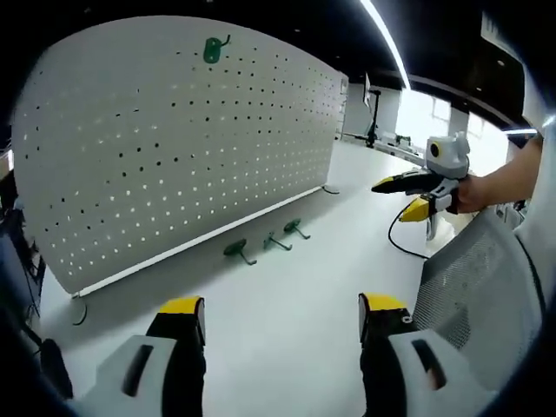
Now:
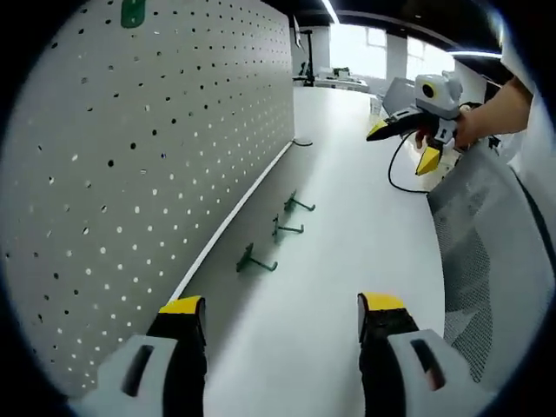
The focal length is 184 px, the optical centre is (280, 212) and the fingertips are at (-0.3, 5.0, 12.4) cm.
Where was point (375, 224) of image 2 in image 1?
[356, 266]
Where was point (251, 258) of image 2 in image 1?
[240, 251]
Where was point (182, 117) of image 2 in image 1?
[224, 134]
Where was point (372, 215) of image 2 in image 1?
[357, 258]
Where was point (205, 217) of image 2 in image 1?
[208, 214]
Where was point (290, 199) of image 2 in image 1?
[292, 224]
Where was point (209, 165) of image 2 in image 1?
[227, 177]
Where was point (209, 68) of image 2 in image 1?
[258, 105]
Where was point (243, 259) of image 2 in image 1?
[233, 248]
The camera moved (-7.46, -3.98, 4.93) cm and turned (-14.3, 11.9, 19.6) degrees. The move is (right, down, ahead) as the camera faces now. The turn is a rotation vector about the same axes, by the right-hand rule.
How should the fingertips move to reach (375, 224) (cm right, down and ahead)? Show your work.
Same point in image 1: (356, 266)
Lens distortion: small
With the camera's turn undone = (356, 266) rotated by (14.3, -11.9, -19.6) degrees = (318, 198)
Parallax in x = 318 - 375 = -57 px
Pixels from centre = 318 - 280 = 38 px
Depth = (focal length * move right - pixels from centre * move ahead) / parallax = (184 * (-7.46) - 38 * 4.93) / (-57) = (-1372.64 - 187.34) / (-57) = -1559.98 / (-57) = 27.4 cm
Right of the camera: about 15.7 cm
Down from the camera: about 2.0 cm
From the fingertips = (right, down, depth) - fingertips = (15.7, 2.0, 27.4) - (-0.3, 5.0, 12.4) = (16.0, -3.0, 15.0) cm
Would closing now pinch that exact spot? no
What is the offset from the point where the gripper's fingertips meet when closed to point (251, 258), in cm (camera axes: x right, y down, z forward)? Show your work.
Same point in image 1: (240, 251)
Lens distortion: small
With the camera's turn undone = (240, 251) rotated by (14.3, -11.9, -19.6) degrees = (208, 224)
Parallax in x = 208 - 251 = -43 px
Pixels from centre = 208 - 280 = -72 px
Depth = (focal length * move right - pixels from centre * move ahead) / parallax = (184 * (-7.46) - (-72) * 4.93) / (-43) = (-1372.64 - (-354.96)) / (-43) = -1017.68 / (-43) = 23.7 cm
Right of the camera: about -3.9 cm
Down from the camera: about 6.1 cm
From the fingertips = (right, down, depth) - fingertips = (-3.9, 6.1, 23.7) - (-0.3, 5.0, 12.4) = (-3.6, 1.1, 11.3) cm
Would closing now pinch that exact spot? no
